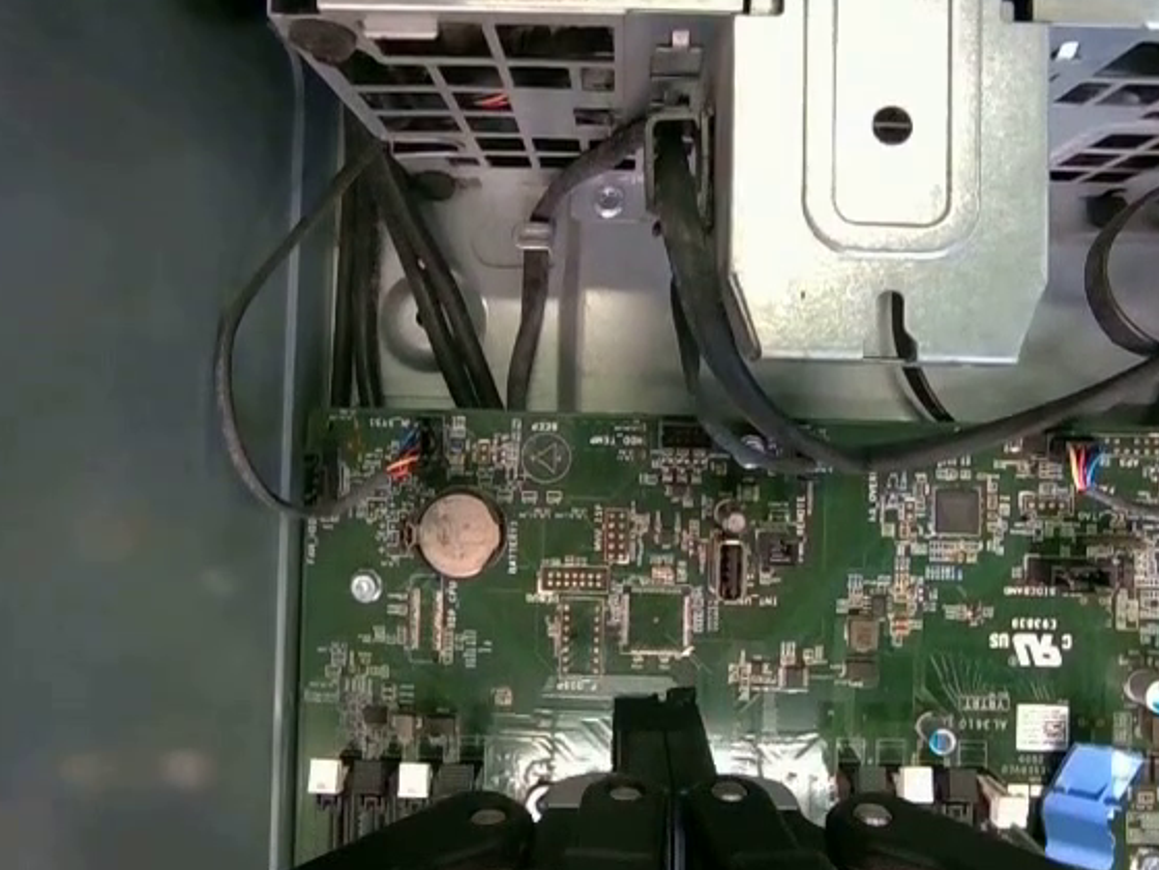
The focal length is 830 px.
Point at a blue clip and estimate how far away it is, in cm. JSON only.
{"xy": [1085, 796], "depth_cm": 19.7}
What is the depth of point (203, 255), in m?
0.160
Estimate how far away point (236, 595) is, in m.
0.177
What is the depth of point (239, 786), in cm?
17.9
